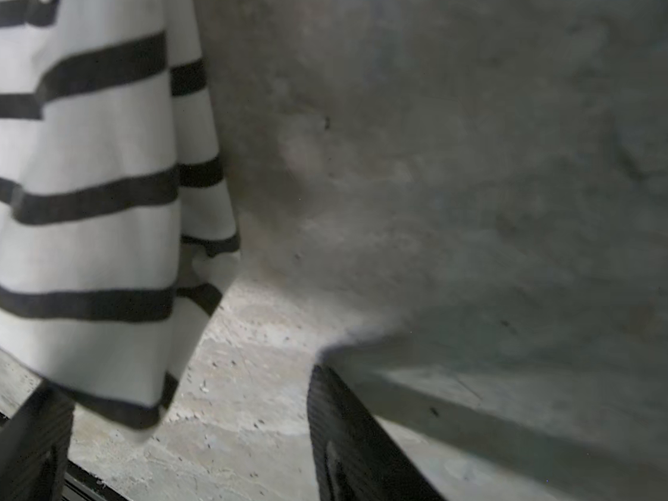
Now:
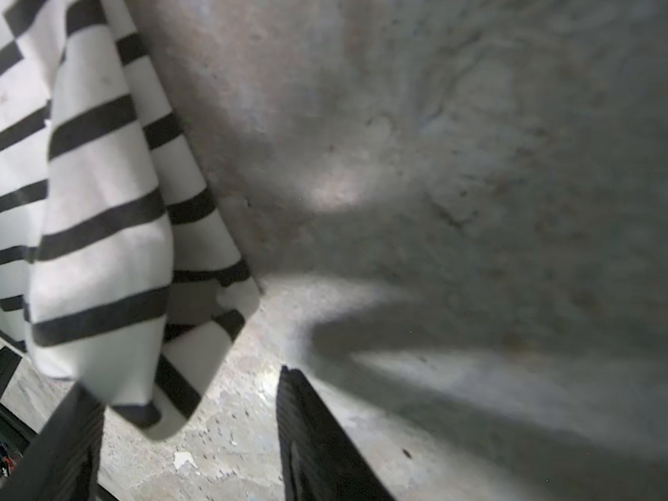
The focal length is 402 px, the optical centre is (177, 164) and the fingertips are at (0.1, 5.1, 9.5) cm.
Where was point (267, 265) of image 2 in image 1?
[327, 204]
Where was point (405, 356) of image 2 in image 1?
[482, 317]
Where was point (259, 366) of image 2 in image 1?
[270, 316]
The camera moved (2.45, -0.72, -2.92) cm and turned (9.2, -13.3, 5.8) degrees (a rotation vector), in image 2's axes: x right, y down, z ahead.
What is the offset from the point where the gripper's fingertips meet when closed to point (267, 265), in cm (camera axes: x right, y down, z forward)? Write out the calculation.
In image 1: (327, 204)
Lens distortion: small
With the camera's turn undone = (327, 204) rotated by (-9.2, 13.3, -5.8) degrees = (460, 257)
Shift in x = 460 − 267 = 193 px
Pixels from centre = 460 − 177 = 283 px
Depth = (focal length × move right − pixels from centre × move ahead) ÷ shift = (402 × 2.45 − 283 × (-2.92)) ÷ 193 = (984.9 − (-826.36)) ÷ 193 = 1811.26 ÷ 193 = 9.4 cm
Right of the camera ≈ 2.1 cm
Down from the camera ≈ 2.2 cm
Offset = (right, down, depth) − fingertips = (2.1, 2.2, 9.4) − (0.1, 5.1, 9.5) = (2.0, -2.9, -0.1) cm
Between the fingers? no
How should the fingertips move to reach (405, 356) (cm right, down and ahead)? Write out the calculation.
In image 1: (482, 317)
Lens distortion: small
With the camera's turn undone = (482, 317) rotated by (-9.2, 13.3, -5.8) degrees = (730, 402)
Shift in x = 730 − 405 = 325 px
Pixels from centre = 730 − 177 = 553 px
Depth = (focal length × move right − pixels from centre × move ahead) ÷ shift = (402 × 2.45 − 553 × (-2.92)) ÷ 325 = (984.9 − (-1614.76)) ÷ 325 = 2599.66 ÷ 325 = 8.0 cm
Right of the camera ≈ 4.5 cm
Down from the camera ≈ 3.6 cm
Offset = (right, down, depth) − fingertips = (4.5, 3.6, 8.0) − (0.1, 5.1, 9.5) = (4.4, -1.5, -1.5) cm
Between the fingers? no
